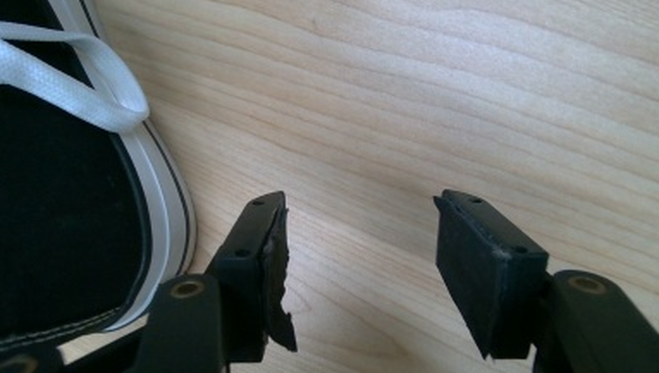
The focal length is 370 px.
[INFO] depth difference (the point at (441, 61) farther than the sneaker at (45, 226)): 4 centimetres
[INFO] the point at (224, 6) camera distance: 15 centimetres
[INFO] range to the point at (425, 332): 14 centimetres
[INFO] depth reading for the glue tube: not visible
